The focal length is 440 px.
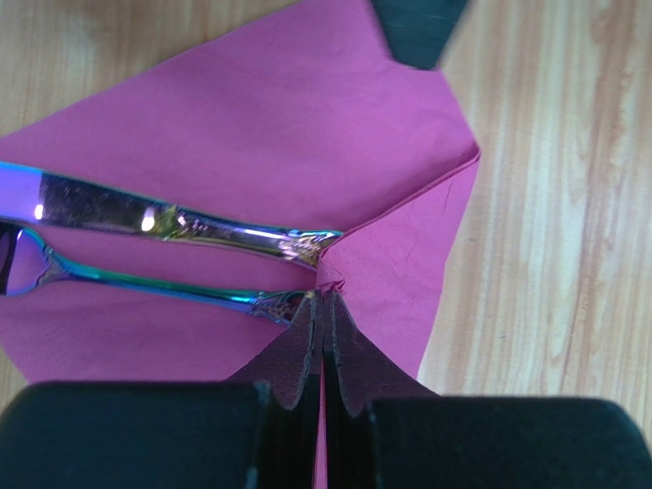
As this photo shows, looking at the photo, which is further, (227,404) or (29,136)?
(29,136)

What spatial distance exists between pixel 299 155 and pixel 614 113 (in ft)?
0.505

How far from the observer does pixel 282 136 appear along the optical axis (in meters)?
0.177

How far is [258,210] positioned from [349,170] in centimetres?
4.1

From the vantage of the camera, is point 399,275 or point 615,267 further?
point 615,267

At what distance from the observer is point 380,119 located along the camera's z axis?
0.607ft

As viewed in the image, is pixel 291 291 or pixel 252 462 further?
pixel 291 291

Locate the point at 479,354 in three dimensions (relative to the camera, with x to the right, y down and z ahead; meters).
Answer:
(0.070, 0.050, 0.199)

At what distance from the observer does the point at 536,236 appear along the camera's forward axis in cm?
20.3

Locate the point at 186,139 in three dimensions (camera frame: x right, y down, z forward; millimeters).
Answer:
(-54, -40, 169)

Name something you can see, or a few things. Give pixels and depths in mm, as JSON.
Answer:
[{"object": "shiny purple-blue knife", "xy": [140, 217], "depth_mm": 165}, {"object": "napkin", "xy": [293, 122], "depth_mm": 177}]

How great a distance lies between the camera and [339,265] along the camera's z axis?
0.584 feet

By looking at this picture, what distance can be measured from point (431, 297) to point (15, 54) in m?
0.186

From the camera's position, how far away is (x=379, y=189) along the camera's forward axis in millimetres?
185

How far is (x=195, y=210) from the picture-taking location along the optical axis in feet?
0.559

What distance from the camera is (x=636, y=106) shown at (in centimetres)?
21.2

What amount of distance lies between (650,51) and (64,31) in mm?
260

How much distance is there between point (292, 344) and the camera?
0.320 feet
